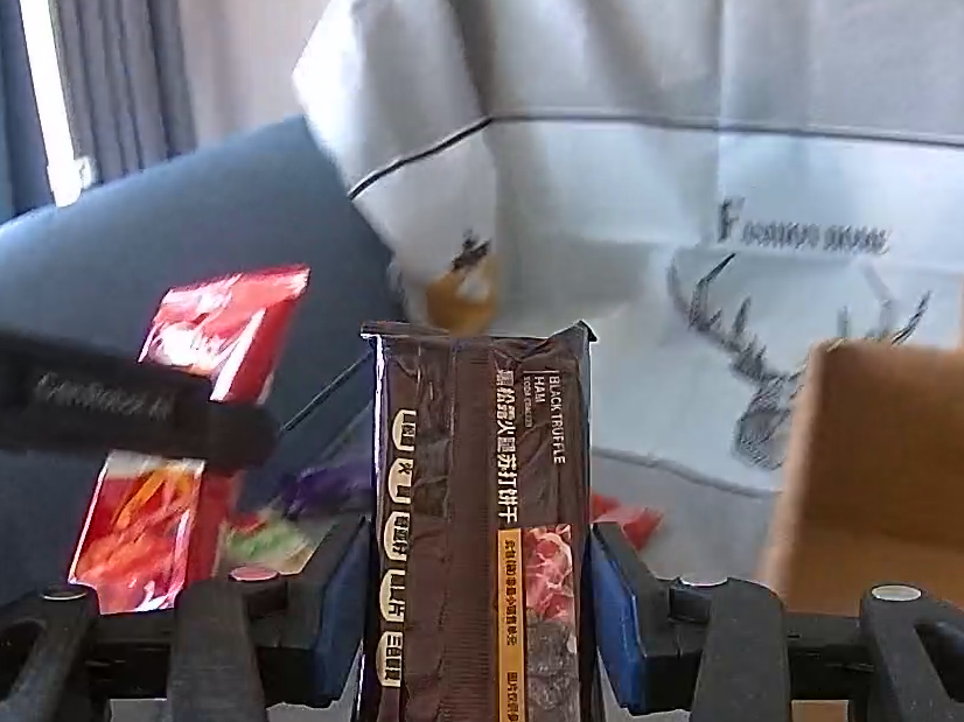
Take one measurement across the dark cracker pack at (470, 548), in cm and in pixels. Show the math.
Physical size ≈ 2.8 cm
Edge pixels: (375, 549), (585, 547)
Size in the image = sqrt((585 - 375)^2 + (549 - 547)^2) = 210 px
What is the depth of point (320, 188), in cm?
57.0
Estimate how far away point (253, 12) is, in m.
0.96
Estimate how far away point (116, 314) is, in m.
0.41
